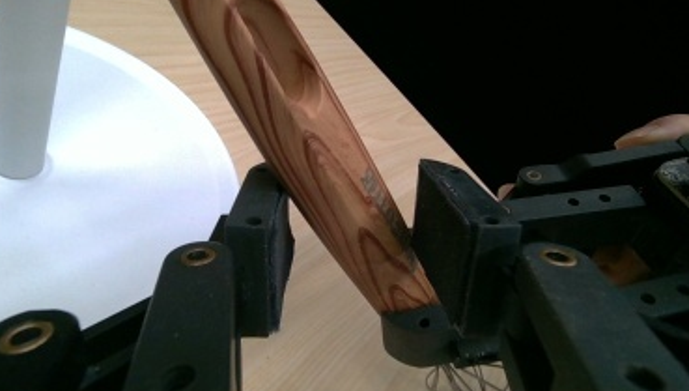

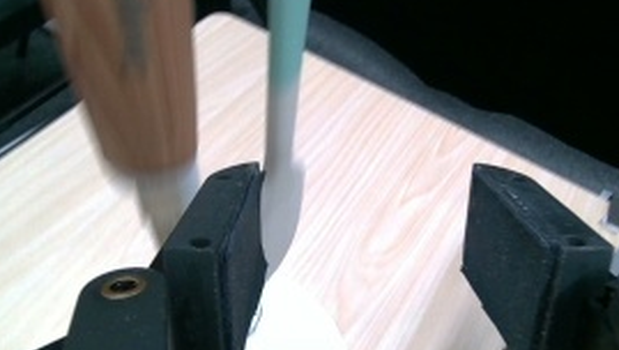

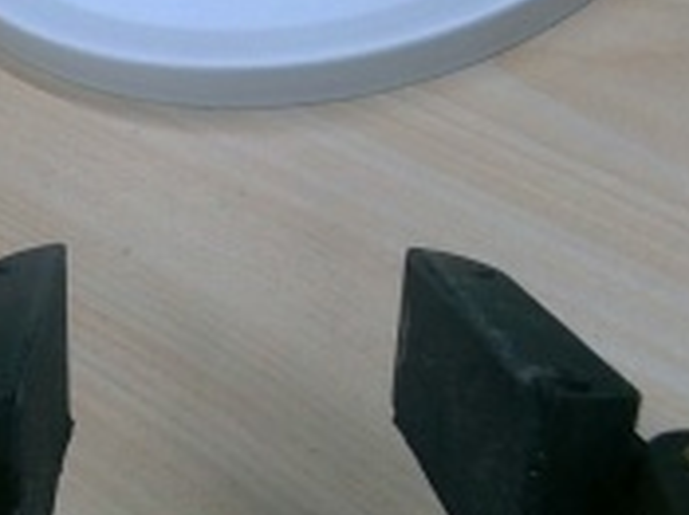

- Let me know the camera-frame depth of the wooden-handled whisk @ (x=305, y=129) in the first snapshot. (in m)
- The camera is separated from the wooden-handled whisk @ (x=305, y=129) in the first snapshot by 0.085 meters.
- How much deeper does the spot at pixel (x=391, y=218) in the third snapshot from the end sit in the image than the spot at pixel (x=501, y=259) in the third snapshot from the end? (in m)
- Seen from the camera, the spot at pixel (x=391, y=218) in the third snapshot from the end lies further off than the spot at pixel (x=501, y=259) in the third snapshot from the end by about 0.020 meters.
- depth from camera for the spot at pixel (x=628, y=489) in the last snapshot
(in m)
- The distance from the camera to the spot at pixel (x=628, y=489) in the last snapshot is 0.078 meters.
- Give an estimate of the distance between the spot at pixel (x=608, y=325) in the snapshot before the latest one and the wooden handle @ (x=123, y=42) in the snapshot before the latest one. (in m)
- Between the spot at pixel (x=608, y=325) in the snapshot before the latest one and the wooden handle @ (x=123, y=42) in the snapshot before the latest one, the distance is 0.091 meters.
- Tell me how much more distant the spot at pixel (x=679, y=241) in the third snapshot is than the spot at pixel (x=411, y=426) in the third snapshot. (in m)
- The difference in camera distance, the spot at pixel (x=679, y=241) in the third snapshot minus the spot at pixel (x=411, y=426) in the third snapshot, is 0.066 meters.
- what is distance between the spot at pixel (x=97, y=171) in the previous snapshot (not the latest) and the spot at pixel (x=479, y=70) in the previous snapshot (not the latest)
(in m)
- The segment joining the spot at pixel (x=97, y=171) in the previous snapshot (not the latest) and the spot at pixel (x=479, y=70) in the previous snapshot (not the latest) has a length of 0.995 meters.
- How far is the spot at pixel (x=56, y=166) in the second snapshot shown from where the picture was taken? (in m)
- Relative to the camera, the spot at pixel (x=56, y=166) in the second snapshot shown sits at a depth of 0.489 meters.
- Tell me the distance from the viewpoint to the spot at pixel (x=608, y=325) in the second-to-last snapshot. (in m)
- In camera coordinates, the spot at pixel (x=608, y=325) in the second-to-last snapshot has a depth of 0.072 meters.
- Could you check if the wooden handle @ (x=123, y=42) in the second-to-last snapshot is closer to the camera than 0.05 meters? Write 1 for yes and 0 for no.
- 0
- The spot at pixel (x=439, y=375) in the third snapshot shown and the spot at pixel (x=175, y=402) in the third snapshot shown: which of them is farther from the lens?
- Of the spot at pixel (x=439, y=375) in the third snapshot shown and the spot at pixel (x=175, y=402) in the third snapshot shown, the one sitting further away is the spot at pixel (x=175, y=402) in the third snapshot shown.
